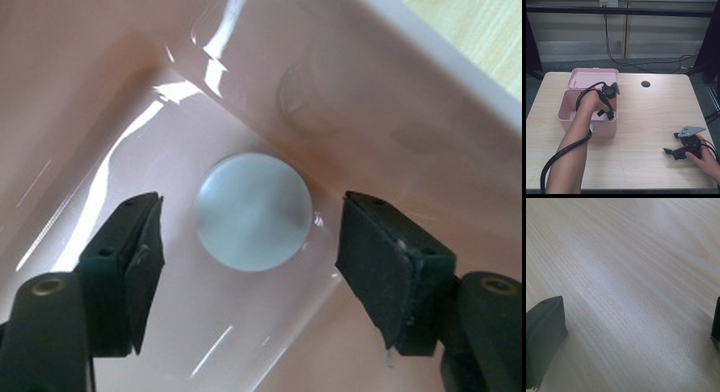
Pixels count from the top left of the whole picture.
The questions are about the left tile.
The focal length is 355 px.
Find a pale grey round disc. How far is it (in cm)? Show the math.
Pixel: (255, 213)
Endpoints: (253, 152), (253, 270)
Span in pixels = 270 − 152 = 118 px
Actual span ≈ 5.5 cm
Depth = focal length × actual span ÷ span in pixels = 355 × 5.5 ÷ 118 = 16.5 cm
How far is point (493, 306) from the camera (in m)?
0.061
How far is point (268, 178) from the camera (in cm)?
16.4
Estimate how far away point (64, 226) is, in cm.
17.2
